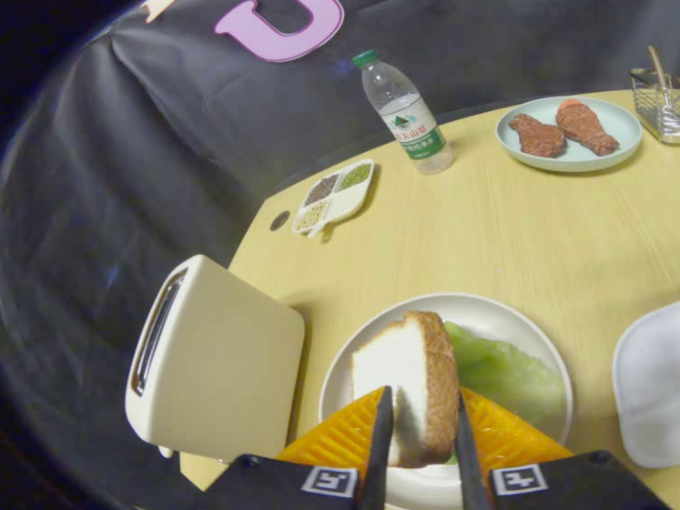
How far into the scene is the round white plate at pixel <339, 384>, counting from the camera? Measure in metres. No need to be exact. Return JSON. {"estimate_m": 0.24}
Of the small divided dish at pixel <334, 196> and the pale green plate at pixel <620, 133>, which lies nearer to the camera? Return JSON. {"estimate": "pale green plate"}
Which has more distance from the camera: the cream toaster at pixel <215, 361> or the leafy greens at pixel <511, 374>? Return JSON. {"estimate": "cream toaster"}
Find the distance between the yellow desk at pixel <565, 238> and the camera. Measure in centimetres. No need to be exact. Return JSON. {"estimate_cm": 22}
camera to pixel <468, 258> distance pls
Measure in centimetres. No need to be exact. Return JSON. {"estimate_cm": 28}
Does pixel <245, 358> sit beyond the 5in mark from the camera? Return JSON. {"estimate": true}
